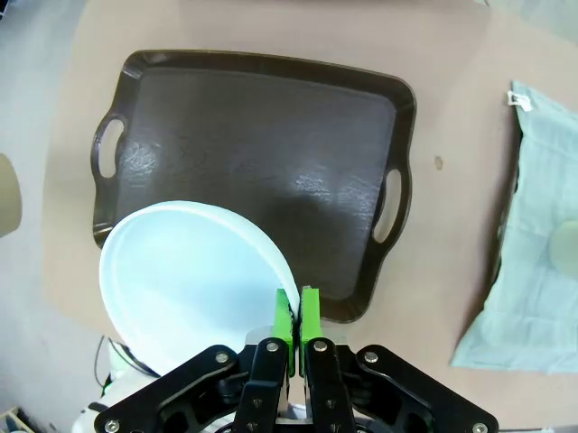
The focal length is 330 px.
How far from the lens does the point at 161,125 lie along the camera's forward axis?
0.409 metres

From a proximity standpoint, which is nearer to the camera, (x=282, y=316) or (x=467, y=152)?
(x=282, y=316)

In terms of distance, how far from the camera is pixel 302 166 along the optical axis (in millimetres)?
382

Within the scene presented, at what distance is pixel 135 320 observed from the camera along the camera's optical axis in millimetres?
175

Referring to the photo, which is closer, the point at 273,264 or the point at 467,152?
the point at 273,264

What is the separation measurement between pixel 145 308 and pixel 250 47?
0.346 m

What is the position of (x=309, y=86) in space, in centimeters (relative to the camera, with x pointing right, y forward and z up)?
(2.4, 37.3, 16.4)

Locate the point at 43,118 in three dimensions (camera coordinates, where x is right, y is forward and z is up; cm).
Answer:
(-137.5, 140.8, 58.1)

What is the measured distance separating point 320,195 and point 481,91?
0.244 m

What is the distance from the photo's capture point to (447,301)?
36.9cm

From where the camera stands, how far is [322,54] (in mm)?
366

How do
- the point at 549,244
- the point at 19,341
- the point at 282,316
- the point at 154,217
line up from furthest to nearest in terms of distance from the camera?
the point at 19,341 > the point at 549,244 > the point at 154,217 > the point at 282,316

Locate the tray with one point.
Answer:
(253, 149)

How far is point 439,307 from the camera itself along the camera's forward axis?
0.371 m

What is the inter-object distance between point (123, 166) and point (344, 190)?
0.309 m

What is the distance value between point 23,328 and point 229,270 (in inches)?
97.54

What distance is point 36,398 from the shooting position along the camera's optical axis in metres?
1.763

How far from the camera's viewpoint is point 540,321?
0.332m

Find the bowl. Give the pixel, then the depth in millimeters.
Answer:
[185, 280], 168 millimeters
